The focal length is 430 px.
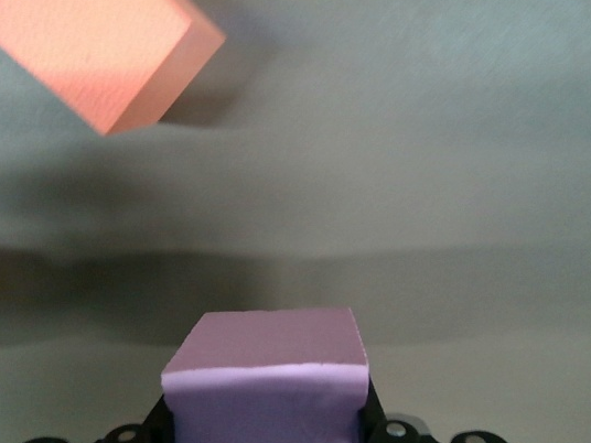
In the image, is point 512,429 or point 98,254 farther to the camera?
point 512,429

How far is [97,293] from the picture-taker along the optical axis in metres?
0.268

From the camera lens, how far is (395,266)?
0.831 feet

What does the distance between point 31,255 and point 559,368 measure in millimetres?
342

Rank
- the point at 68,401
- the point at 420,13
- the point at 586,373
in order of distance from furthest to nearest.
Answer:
the point at 68,401 → the point at 586,373 → the point at 420,13

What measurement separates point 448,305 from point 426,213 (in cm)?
6.2

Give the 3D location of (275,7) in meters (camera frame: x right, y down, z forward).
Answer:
(-0.010, -0.107, 0.214)

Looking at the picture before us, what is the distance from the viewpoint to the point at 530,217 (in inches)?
9.47

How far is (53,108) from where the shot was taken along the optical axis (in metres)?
0.234

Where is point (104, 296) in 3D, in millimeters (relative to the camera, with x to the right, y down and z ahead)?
(-120, 48, 268)

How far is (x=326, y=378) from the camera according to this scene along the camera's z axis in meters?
0.120

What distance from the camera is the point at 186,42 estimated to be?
16.6cm

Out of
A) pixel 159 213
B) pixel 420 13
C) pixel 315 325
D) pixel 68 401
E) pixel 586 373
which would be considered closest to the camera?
pixel 315 325

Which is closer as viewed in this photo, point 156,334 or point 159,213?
point 159,213

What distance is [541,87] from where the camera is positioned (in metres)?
0.220

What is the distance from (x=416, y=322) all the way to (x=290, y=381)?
164 mm

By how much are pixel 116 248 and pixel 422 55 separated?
20.4cm

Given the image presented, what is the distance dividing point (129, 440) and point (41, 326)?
0.209m

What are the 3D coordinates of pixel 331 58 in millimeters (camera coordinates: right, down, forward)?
(18, -83, 220)

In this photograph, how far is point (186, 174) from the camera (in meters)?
0.242

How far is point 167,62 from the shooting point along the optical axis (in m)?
0.165

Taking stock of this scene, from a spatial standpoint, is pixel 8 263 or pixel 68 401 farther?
pixel 68 401

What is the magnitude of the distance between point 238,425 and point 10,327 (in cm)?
23.1
